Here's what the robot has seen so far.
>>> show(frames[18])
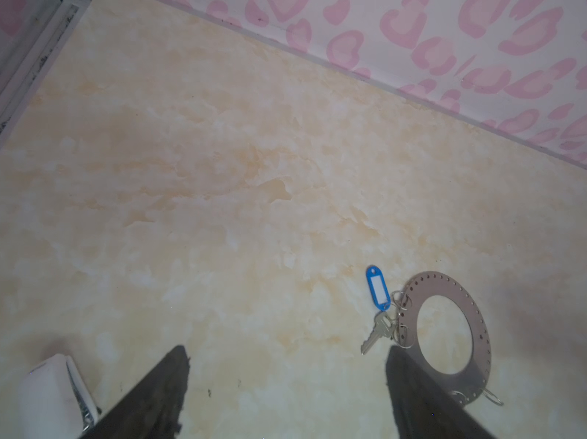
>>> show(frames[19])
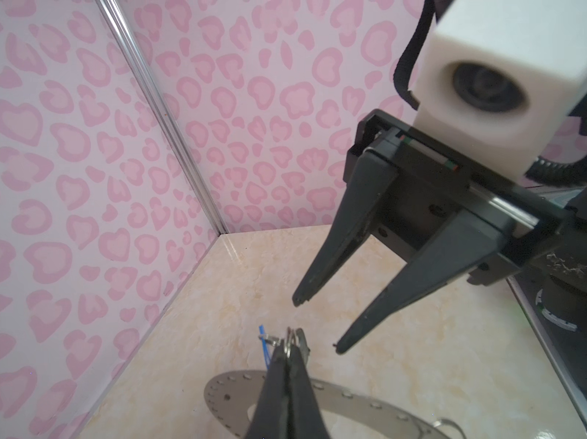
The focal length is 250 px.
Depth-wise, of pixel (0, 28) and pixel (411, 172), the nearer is pixel (411, 172).
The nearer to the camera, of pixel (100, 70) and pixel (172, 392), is pixel (172, 392).
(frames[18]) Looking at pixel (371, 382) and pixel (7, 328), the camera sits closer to pixel (7, 328).
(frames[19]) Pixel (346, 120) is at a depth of 607 mm.
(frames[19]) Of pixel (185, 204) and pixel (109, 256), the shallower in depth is pixel (109, 256).
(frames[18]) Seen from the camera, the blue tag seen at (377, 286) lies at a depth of 298 mm.
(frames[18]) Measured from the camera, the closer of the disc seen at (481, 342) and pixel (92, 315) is pixel (92, 315).
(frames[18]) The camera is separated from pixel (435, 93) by 457 mm.
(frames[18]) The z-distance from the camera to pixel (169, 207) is 252 mm.
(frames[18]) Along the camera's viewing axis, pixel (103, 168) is 243 mm out.
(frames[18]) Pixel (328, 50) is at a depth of 401 mm.
